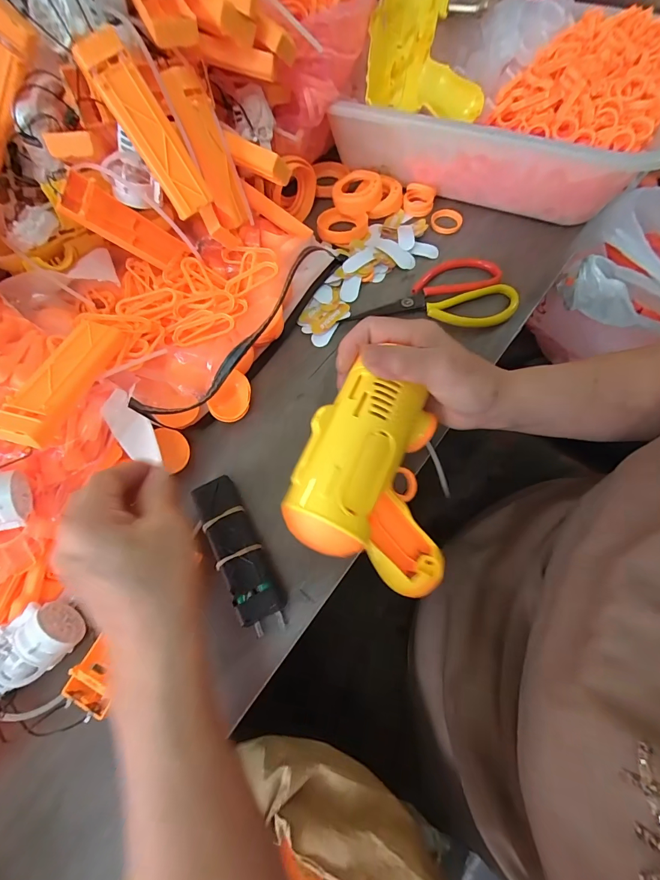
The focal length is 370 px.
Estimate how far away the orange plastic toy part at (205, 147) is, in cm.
32.0
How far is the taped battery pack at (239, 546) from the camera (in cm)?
27.3
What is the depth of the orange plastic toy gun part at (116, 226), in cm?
33.0
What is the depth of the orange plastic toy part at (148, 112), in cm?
27.6
